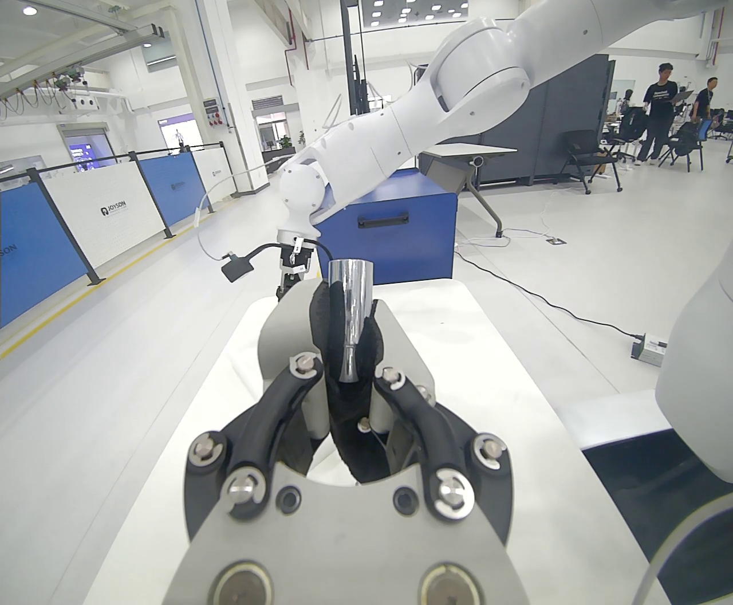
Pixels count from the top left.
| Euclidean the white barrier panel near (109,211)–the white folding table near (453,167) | 379.1 cm |
